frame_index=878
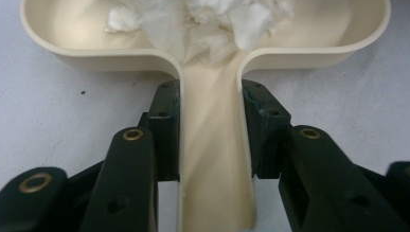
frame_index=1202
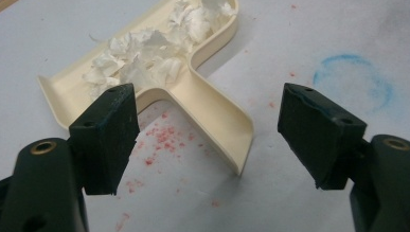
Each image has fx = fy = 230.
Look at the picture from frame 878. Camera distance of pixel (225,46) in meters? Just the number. 0.110
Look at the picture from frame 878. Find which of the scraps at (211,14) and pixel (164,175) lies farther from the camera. scraps at (211,14)
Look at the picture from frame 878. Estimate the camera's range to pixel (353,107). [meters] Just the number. 0.133
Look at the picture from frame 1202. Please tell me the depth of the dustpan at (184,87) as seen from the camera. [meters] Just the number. 0.177
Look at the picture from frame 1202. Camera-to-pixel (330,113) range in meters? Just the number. 0.081
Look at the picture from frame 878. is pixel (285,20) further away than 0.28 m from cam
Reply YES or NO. NO.
